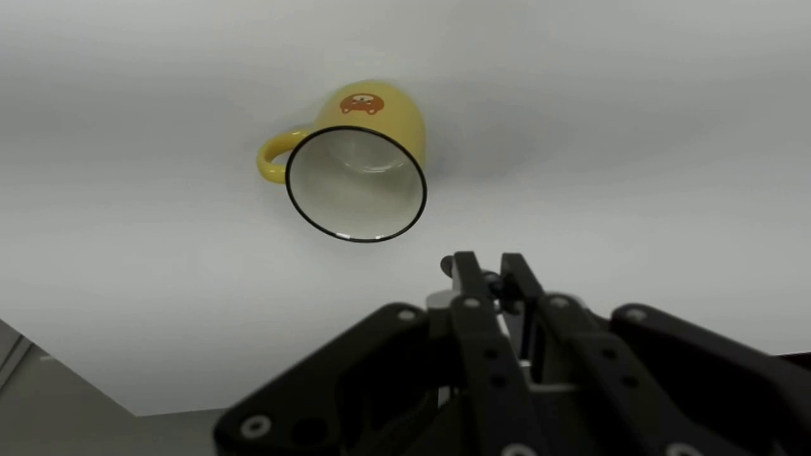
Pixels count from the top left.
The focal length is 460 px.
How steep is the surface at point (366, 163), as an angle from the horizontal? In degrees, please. 5
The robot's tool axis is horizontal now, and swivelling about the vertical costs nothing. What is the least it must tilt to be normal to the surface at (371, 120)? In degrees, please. 4
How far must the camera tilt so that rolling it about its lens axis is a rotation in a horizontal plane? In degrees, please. 42
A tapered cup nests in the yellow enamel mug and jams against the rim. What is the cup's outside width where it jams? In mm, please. 87
